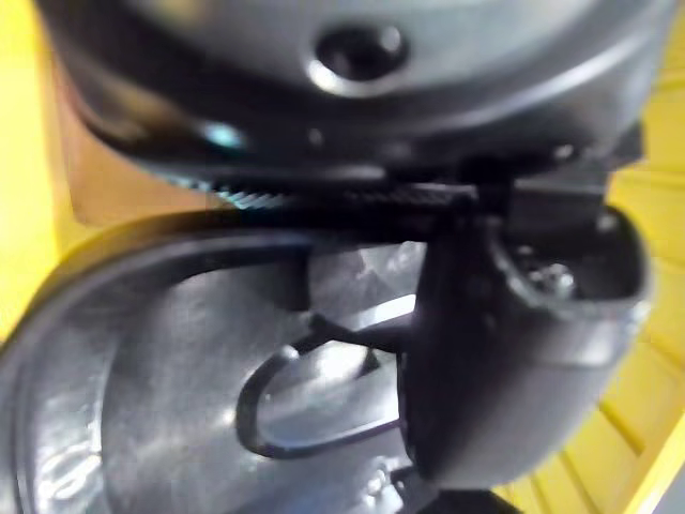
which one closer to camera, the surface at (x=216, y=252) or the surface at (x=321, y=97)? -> The surface at (x=321, y=97) is the nearer one.
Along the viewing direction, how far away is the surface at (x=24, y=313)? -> The surface at (x=24, y=313) sits about 6.0cm away.
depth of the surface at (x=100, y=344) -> Looks like 7.1cm.
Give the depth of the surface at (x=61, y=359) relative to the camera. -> Its depth is about 6.6cm.
